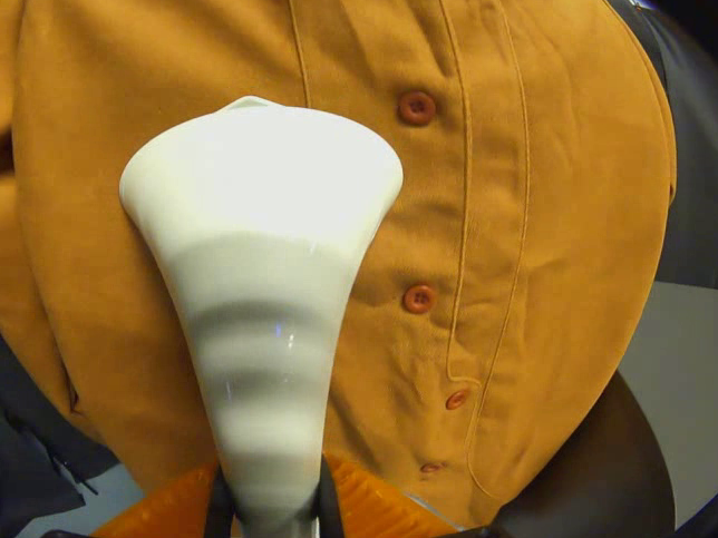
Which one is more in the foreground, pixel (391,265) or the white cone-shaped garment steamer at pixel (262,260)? white cone-shaped garment steamer at pixel (262,260)
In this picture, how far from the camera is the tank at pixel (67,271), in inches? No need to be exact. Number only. Not found
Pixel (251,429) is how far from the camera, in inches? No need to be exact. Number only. 4
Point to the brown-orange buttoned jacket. (535,182)
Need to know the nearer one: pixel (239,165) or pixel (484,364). pixel (239,165)
